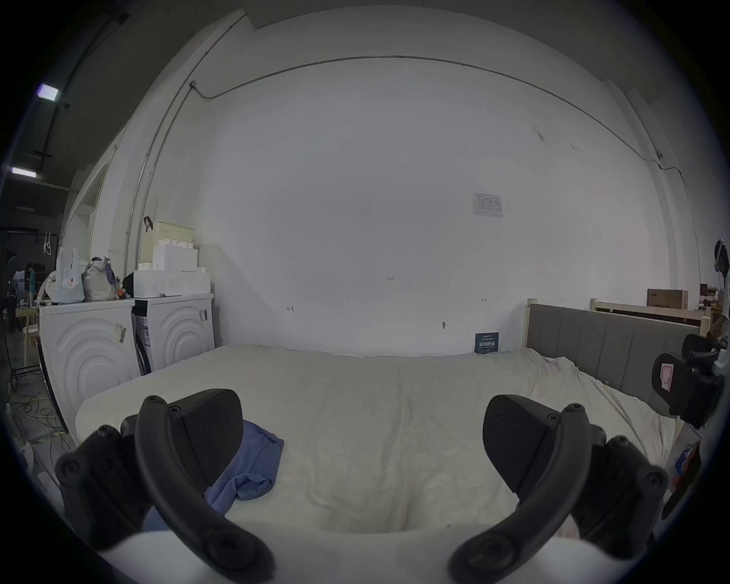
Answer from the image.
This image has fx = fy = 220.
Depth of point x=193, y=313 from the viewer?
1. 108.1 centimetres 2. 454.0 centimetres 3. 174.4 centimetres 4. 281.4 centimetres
1.
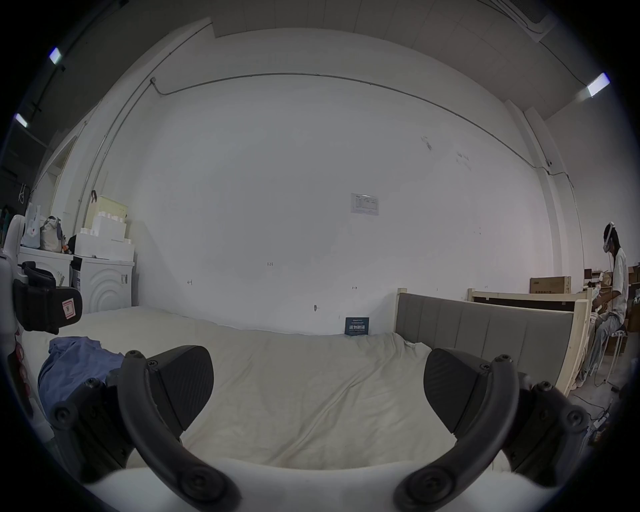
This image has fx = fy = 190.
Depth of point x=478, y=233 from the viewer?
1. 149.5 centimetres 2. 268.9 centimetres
1.
